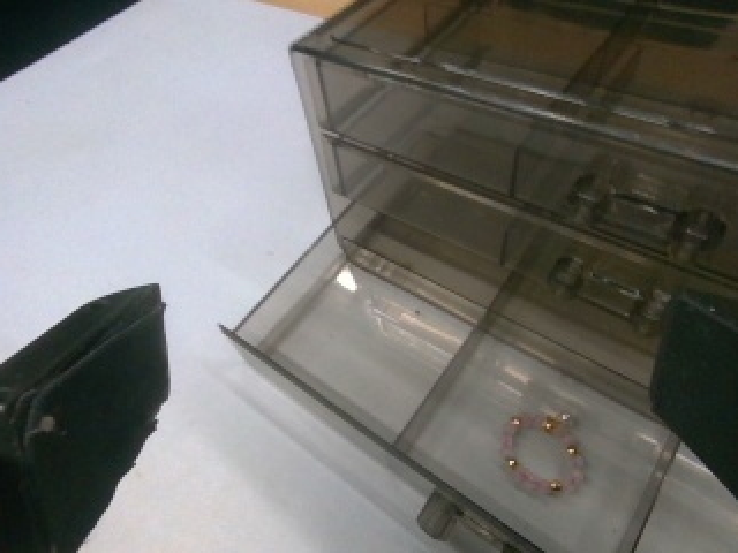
Which of these is closer to the viewer: the point at (155,252) or the point at (400,40)? Use a full sentence.
Answer: In the depth comparison of the point at (155,252) and the point at (400,40), the closer one is the point at (400,40).
what depth is the point at (222,111) at
Answer in centimetres. Use a full sentence.
Answer: The camera's distance to the point at (222,111) comes out to 33 centimetres.
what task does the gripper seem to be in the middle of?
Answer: storing or retrieving a beaded bracelet
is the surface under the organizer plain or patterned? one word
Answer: plain
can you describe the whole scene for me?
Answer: a smoky see-through plastic organizer sits on a pale surface with its lowest drawer pulled out. a pink beaded bracelet with gold-colored beads lies inside one of the drawer's compartments. dark gripper fingers show at the left and right edges of the view.
